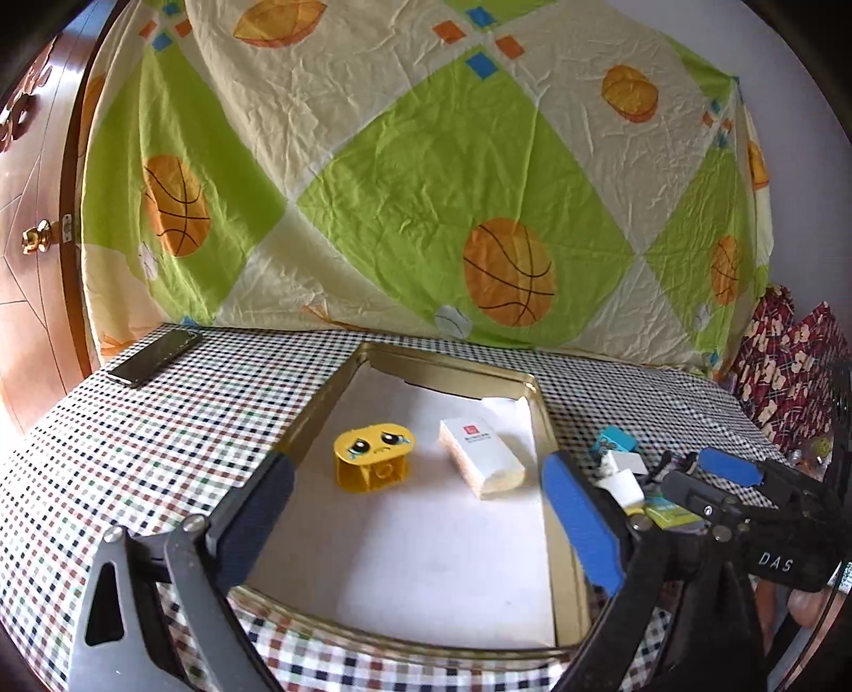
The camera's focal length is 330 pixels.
Before I do anything, I need to know how wide the yellow toy is.
around 5.6 cm
For the log: distance between the checked cloth @ column 146, row 457 and the yellow toy @ column 371, row 455?
around 20.9 cm
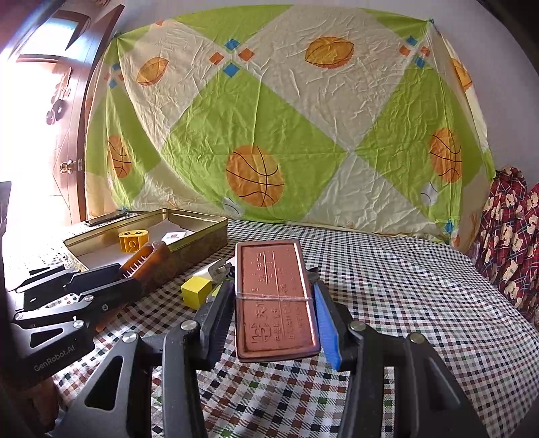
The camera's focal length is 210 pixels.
Before I do anything, I need to know how wide the brown embossed case is.
around 4.1 cm
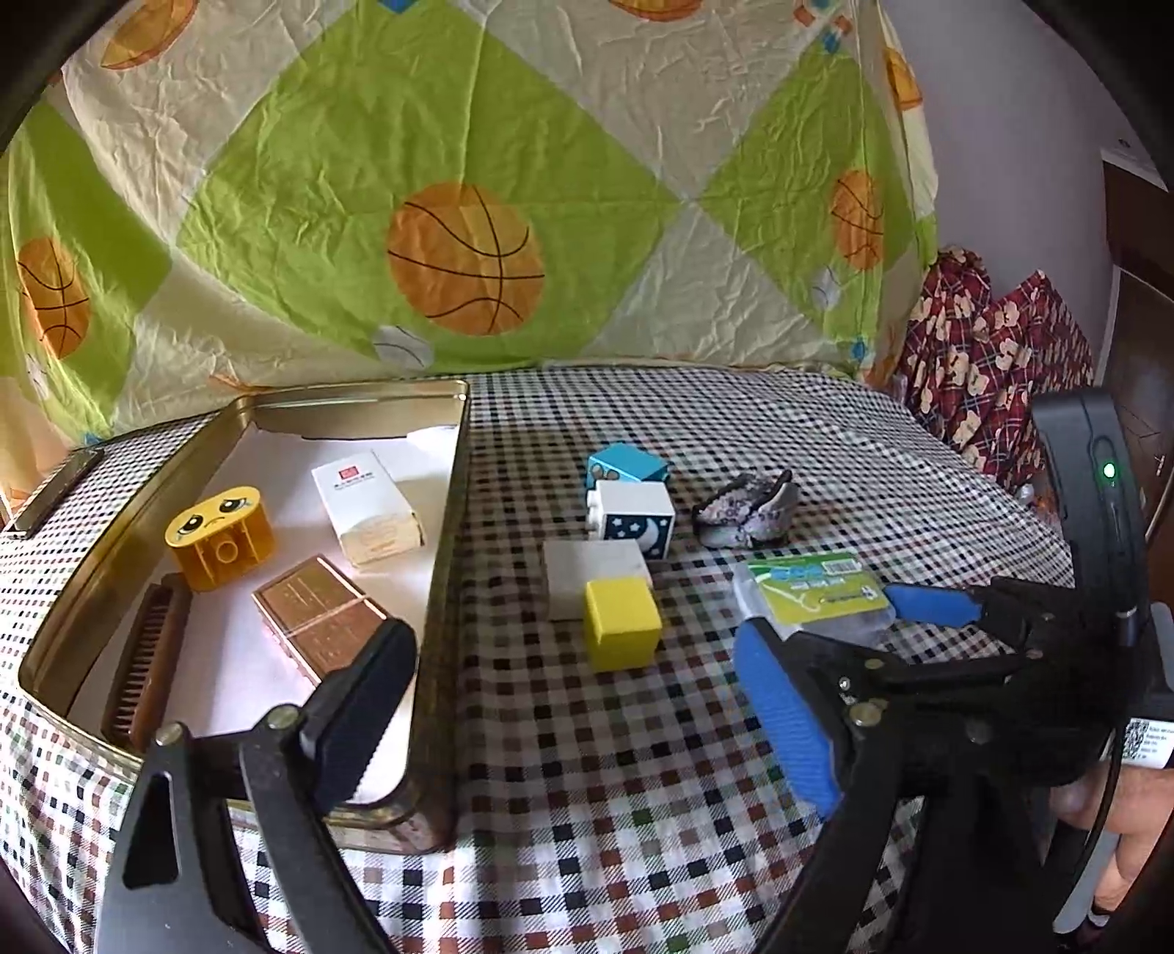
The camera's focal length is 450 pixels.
Before I do anything, I need to know how wide the yellow block @ column 621, row 617 is.
around 2.9 cm
